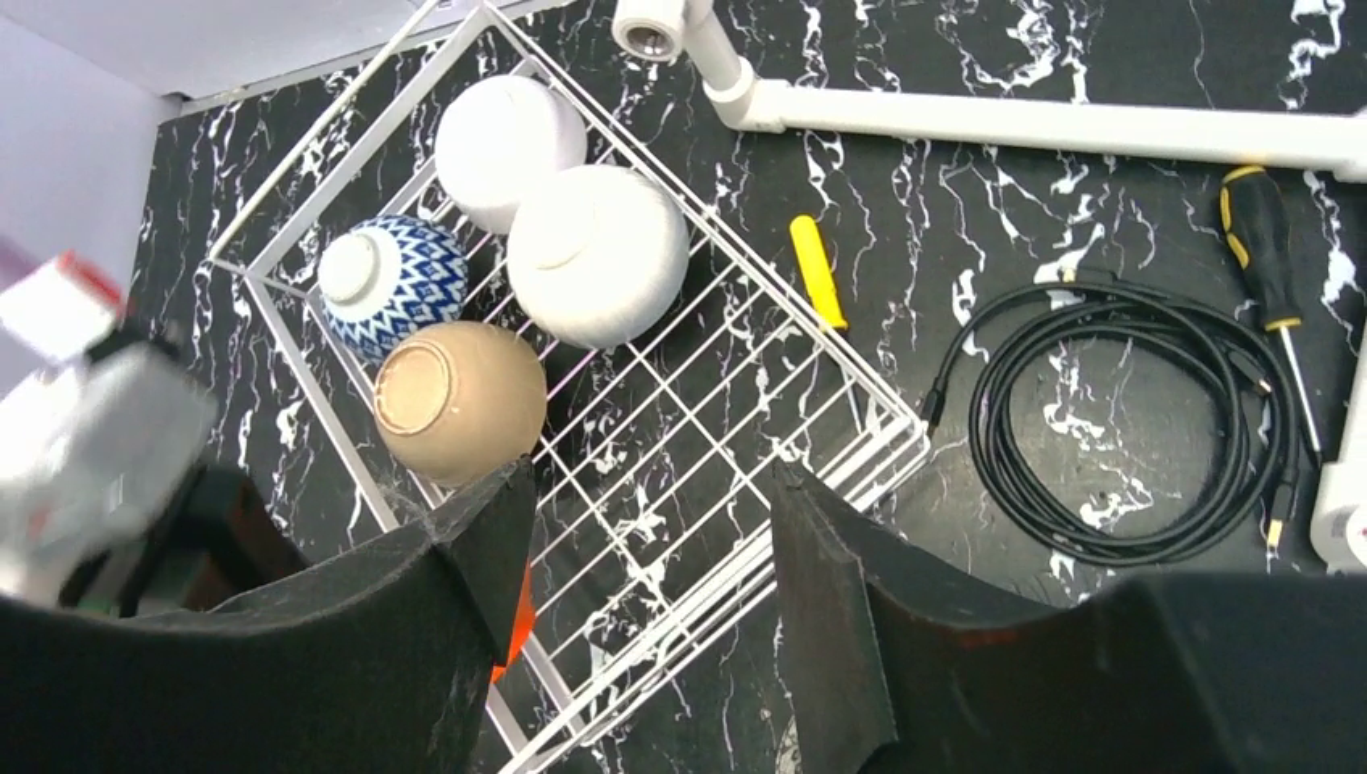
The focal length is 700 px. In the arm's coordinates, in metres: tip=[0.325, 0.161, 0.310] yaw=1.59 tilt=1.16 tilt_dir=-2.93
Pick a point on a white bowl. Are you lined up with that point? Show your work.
White bowl: at (510, 129)
Going straight down, the gripper lands at: (864, 533)
Offset right in the image ≈ -0.194 m
Offset up in the image ≈ 0.259 m
Image right, in the arm's axes = (cos(yaw), sin(yaw)) = (cos(1.59), sin(1.59)) = (-0.019, 1.000)
Image up, in the arm's axes = (-sin(yaw), cos(yaw)) = (-1.000, -0.019)
Move = offset right × image right + offset up × image up = -0.194 × (-0.019, 1.000) + 0.259 × (-1.000, -0.019) = (-0.255, -0.199) m
New position = tip + move = (0.325, 0.161) + (-0.255, -0.199) = (0.070, -0.038) m
Length of the move = √((-0.255)² + (-0.199)²) = 0.323 m
Lined up (within 0.02 m)? 0.323 ≥ 0.02, so no
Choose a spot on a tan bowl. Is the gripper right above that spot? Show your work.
Tan bowl: at (463, 378)
Going straight down, the gripper lands at: (864, 533)
Offset right in the image ≈ -0.214 m
Offset up in the image ≈ 0.092 m
Image right, in the arm's axes = (cos(yaw), sin(yaw)) = (cos(1.59), sin(1.59)) = (-0.019, 1.000)
Image up, in the arm's axes = (-sin(yaw), cos(yaw)) = (-1.000, -0.019)
Move = offset right × image right + offset up × image up = -0.214 × (-0.019, 1.000) + 0.092 × (-1.000, -0.019) = (-0.088, -0.216) m
New position = tip + move = (0.325, 0.161) + (-0.088, -0.216) = (0.237, -0.055) m
Length of the move = √((-0.088)² + (-0.216)²) = 0.233 m
Lined up (within 0.02 m)? 0.233 ≥ 0.02, so no
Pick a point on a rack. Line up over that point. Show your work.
Rack: at (656, 444)
Going straight down, the gripper lands at: (864, 533)
Offset right in the image ≈ -0.133 m
Offset up in the image ≈ 0.063 m
Image right, in the arm's axes = (cos(yaw), sin(yaw)) = (cos(1.59), sin(1.59)) = (-0.019, 1.000)
Image up, in the arm's axes = (-sin(yaw), cos(yaw)) = (-1.000, -0.019)
Move = offset right × image right + offset up × image up = -0.133 × (-0.019, 1.000) + 0.063 × (-1.000, -0.019) = (-0.060, -0.134) m
New position = tip + move = (0.325, 0.161) + (-0.060, -0.134) = (0.265, 0.027) m
Length of the move = √((-0.060)² + (-0.134)²) = 0.147 m
Lined up to begin with (within 0.02 m)? 0.147 ≥ 0.02, so no
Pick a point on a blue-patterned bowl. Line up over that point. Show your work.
Blue-patterned bowl: at (395, 265)
Going straight down, the gripper lands at: (864, 533)
Offset right in the image ≈ -0.283 m
Offset up in the image ≈ 0.179 m
Image right, in the arm's axes = (cos(yaw), sin(yaw)) = (cos(1.59), sin(1.59)) = (-0.019, 1.000)
Image up, in the arm's axes = (-sin(yaw), cos(yaw)) = (-1.000, -0.019)
Move = offset right × image right + offset up × image up = -0.283 × (-0.019, 1.000) + 0.179 × (-1.000, -0.019) = (-0.174, -0.286) m
New position = tip + move = (0.325, 0.161) + (-0.174, -0.286) = (0.151, -0.125) m
Length of the move = √((-0.174)² + (-0.286)²) = 0.335 m
Lined up to begin with (within 0.02 m)? 0.335 ≥ 0.02, so no
